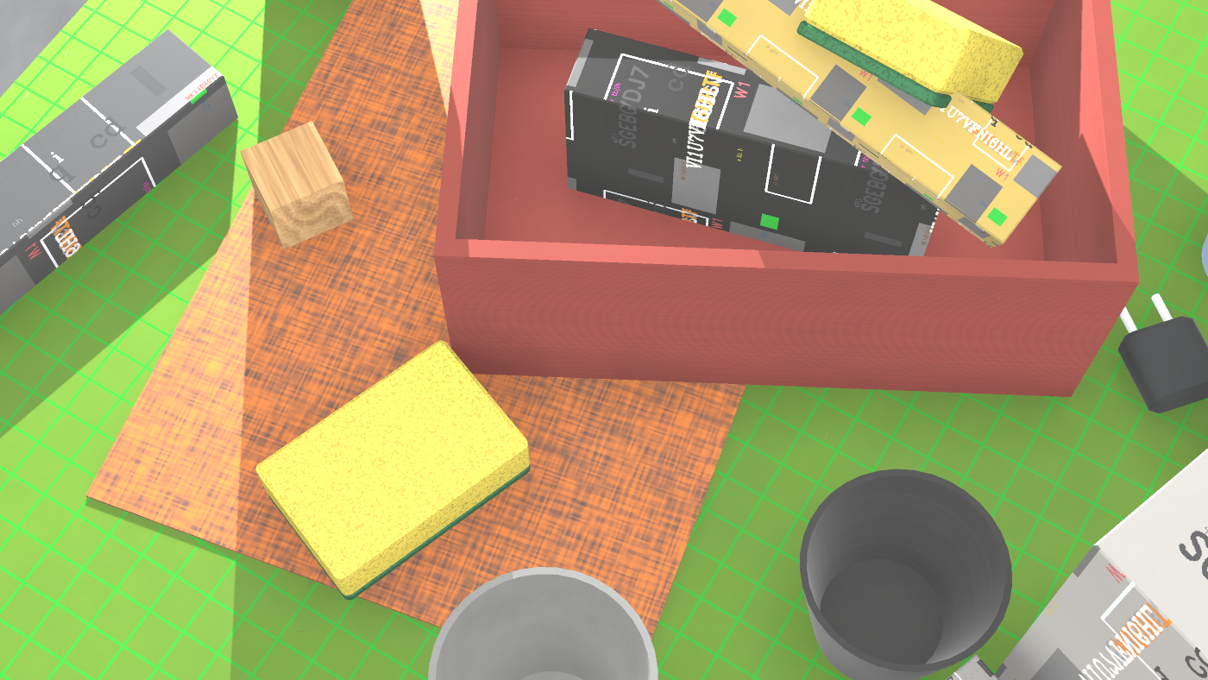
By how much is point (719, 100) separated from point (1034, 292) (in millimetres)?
171

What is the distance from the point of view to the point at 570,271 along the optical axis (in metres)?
0.74

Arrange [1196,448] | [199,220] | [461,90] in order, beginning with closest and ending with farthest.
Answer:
[461,90], [1196,448], [199,220]

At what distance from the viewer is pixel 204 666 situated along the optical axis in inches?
30.78

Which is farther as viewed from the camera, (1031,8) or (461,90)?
(1031,8)

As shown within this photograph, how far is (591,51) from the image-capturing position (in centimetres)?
81.4

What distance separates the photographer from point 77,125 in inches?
33.93

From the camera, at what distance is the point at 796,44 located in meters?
0.75

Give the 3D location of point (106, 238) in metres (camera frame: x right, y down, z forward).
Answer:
(-0.254, -0.052, 0.879)

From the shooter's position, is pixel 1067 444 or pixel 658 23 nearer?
pixel 1067 444

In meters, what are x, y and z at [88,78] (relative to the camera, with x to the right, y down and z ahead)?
(-0.276, -0.140, 0.922)

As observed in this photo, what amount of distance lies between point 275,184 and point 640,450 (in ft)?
0.73

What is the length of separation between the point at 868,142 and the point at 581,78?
5.70 inches

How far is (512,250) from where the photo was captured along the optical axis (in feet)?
2.42

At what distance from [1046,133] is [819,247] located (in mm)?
132

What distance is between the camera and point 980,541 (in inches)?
29.18

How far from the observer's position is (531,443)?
827 millimetres

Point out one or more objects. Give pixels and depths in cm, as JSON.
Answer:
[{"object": "cube", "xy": [298, 185], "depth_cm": 84.5}]
